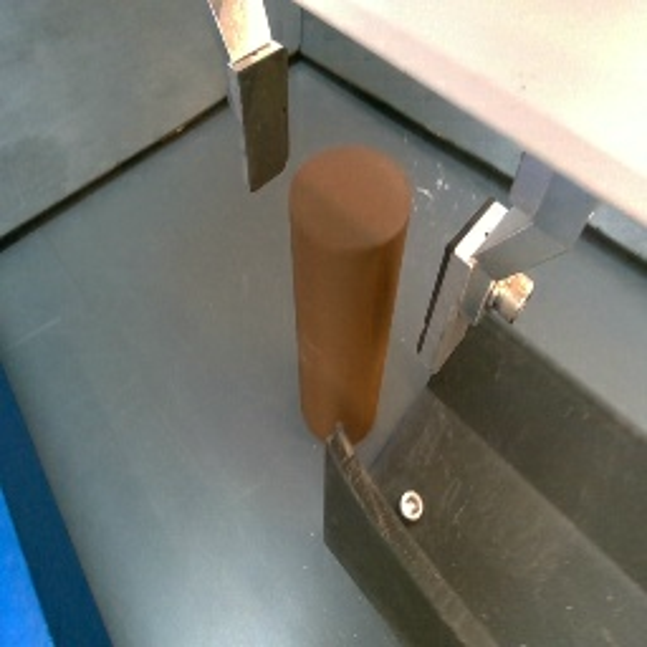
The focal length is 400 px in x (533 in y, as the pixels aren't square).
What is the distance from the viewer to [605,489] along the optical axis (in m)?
0.162

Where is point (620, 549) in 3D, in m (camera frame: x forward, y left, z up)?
(0.160, -0.124, -0.068)

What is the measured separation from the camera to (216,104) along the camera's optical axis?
0.336 meters

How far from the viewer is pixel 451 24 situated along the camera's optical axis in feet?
0.233

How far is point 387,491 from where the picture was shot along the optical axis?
17.8cm

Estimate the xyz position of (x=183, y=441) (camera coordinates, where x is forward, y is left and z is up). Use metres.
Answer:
(0.197, 0.066, -0.043)

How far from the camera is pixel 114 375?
21.6 cm

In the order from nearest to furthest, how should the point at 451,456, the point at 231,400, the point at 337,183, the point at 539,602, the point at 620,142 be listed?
the point at 620,142, the point at 337,183, the point at 539,602, the point at 451,456, the point at 231,400

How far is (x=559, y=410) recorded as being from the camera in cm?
17.0

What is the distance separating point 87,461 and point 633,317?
30.6 cm

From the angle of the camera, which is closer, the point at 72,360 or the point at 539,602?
the point at 539,602

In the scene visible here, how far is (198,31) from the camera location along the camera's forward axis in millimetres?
321

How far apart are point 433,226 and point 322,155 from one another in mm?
153

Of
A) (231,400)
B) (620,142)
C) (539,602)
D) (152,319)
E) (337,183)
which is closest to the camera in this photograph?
(620,142)

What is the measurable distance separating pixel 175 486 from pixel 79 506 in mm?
44

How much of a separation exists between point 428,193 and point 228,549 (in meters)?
0.220

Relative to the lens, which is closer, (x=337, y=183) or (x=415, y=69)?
(x=415, y=69)

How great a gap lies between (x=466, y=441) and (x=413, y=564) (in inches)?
3.44

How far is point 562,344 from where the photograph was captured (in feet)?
0.728

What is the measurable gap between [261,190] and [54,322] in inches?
5.80

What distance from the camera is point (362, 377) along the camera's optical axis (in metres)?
0.160

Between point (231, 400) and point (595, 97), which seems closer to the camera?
point (595, 97)

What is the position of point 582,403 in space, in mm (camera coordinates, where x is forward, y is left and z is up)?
(165, -113, -24)
